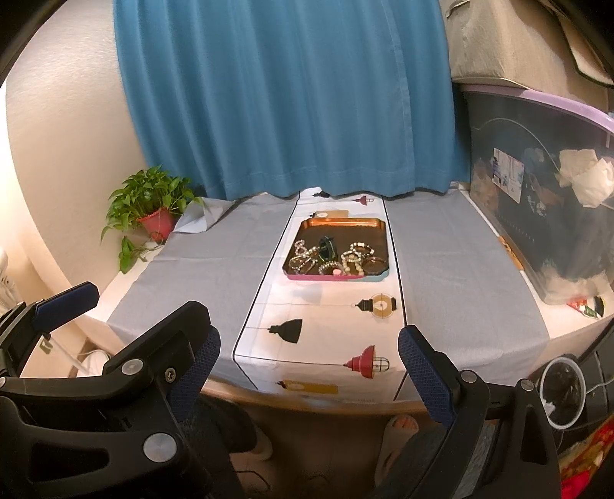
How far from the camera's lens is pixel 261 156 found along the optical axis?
2.761 ft

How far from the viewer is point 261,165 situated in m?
0.87

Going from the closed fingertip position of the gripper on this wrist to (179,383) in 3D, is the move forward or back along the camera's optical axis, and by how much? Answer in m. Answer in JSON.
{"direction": "back", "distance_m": 0.062}

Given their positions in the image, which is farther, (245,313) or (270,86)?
(270,86)

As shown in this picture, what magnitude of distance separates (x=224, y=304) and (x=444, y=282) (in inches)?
19.94

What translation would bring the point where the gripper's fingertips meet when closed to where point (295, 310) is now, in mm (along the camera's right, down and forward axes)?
(-26, 69, 354)

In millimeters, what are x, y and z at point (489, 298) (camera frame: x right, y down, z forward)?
(392, 83, 397)

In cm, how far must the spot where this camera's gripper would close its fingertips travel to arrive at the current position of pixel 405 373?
31.5

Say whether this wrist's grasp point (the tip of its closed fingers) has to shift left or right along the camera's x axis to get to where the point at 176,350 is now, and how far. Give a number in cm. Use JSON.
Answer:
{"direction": "left", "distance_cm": 4.6}

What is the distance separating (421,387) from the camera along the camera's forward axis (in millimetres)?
86

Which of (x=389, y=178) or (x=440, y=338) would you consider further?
(x=389, y=178)

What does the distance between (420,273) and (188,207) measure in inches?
32.16

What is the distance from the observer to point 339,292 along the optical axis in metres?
0.50

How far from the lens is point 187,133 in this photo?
0.73m

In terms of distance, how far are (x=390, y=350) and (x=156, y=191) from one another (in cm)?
89.0

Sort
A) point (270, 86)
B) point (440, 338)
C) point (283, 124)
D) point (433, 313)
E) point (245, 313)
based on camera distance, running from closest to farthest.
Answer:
point (440, 338) → point (433, 313) → point (245, 313) → point (270, 86) → point (283, 124)

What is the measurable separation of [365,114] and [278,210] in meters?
0.47

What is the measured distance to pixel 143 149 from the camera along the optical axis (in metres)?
0.80

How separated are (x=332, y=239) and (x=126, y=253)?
81.6cm

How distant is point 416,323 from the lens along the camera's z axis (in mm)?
403

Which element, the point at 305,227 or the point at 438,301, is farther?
the point at 305,227

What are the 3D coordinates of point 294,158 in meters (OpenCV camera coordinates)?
(-0.049, -0.378, 0.831)

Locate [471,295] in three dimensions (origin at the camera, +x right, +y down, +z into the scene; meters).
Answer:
(0.353, 0.077, 0.417)

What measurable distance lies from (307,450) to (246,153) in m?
1.13

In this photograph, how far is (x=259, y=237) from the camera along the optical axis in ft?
2.42

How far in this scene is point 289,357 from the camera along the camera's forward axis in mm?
398

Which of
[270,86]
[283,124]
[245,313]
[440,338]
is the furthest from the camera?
[283,124]
